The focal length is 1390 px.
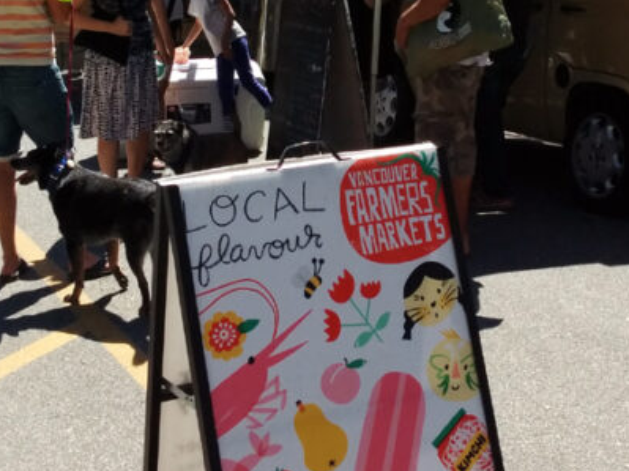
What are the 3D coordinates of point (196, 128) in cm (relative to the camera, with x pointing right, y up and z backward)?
(-69, 63, -823)

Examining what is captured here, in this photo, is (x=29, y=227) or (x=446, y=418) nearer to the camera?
(x=446, y=418)

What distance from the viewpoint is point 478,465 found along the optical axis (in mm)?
3541

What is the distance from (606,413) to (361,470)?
1990 millimetres

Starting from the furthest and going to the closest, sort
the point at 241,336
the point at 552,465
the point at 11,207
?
the point at 11,207
the point at 552,465
the point at 241,336

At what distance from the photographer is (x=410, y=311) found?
3519 millimetres

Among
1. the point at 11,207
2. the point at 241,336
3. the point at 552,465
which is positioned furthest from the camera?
the point at 11,207

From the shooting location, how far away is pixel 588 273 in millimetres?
7100

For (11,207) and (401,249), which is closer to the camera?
(401,249)

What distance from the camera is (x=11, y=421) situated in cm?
519

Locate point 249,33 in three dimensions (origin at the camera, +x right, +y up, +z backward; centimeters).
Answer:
(-66, 206, -1419)

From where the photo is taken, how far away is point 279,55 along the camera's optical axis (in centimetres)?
780

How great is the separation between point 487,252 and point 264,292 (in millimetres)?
4323

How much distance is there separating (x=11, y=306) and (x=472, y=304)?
3562 millimetres

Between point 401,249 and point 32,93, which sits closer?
point 401,249

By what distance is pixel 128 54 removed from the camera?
7.34m

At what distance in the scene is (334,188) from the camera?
347cm

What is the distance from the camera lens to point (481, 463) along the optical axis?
3.55 m

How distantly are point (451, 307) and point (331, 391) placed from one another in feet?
1.30

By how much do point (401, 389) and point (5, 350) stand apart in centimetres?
296

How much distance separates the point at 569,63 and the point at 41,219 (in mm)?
3323

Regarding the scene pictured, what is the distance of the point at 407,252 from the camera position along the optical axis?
139 inches

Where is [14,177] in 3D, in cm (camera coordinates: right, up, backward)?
(-141, 28, -671)
